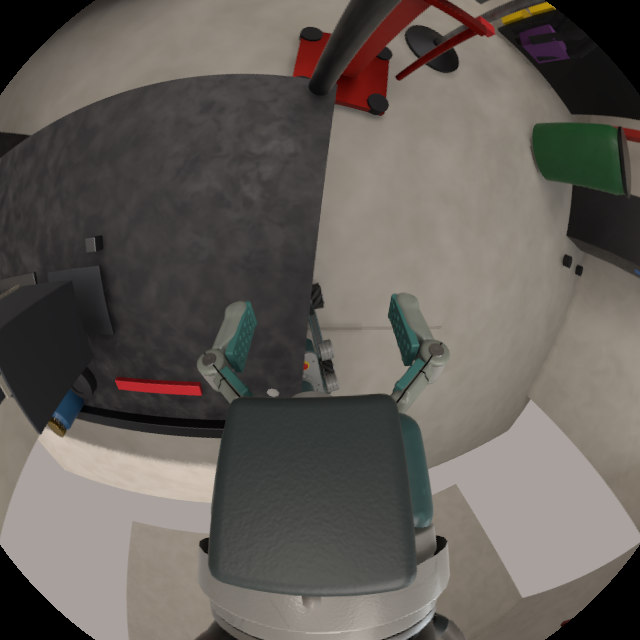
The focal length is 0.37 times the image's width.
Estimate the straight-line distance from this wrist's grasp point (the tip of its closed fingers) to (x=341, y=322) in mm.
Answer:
1343

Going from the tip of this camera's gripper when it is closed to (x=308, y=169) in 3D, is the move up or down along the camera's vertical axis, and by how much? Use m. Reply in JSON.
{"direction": "up", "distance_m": 0.226}

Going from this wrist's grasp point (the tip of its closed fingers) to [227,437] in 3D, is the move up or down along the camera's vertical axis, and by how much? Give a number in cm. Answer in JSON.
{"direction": "down", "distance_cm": 2.7}

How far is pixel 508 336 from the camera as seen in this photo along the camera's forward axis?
80.08 inches

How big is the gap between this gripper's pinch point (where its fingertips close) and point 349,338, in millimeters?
1424

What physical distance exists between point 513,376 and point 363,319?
285.0 centimetres

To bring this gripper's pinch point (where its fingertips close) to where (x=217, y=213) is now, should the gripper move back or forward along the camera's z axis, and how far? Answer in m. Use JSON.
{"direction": "forward", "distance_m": 0.193}

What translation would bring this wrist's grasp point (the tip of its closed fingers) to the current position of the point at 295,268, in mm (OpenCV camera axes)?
(-41, -79, 263)

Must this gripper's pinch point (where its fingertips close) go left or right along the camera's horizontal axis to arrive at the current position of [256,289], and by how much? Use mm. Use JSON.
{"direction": "left", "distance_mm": 107}

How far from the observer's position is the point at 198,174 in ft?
0.910

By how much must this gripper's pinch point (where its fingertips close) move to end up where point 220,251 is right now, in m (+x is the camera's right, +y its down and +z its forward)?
(-0.159, -0.102, 0.221)

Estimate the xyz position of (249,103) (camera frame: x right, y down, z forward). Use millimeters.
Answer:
(-108, -330, 240)

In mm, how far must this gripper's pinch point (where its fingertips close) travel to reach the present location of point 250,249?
278

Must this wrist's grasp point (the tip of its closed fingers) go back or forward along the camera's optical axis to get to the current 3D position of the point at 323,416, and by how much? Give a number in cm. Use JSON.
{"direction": "back", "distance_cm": 8.3}

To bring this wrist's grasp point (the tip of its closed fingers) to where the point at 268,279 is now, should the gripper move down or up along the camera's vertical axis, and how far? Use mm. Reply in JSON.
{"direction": "up", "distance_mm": 61}

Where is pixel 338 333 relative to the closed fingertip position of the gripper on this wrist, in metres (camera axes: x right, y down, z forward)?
(0.117, 0.092, 1.369)

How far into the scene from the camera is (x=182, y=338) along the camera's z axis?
1.280ft

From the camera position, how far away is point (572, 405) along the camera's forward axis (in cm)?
208.5

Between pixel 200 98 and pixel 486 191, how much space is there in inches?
72.19

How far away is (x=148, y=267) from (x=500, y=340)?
111.05 inches
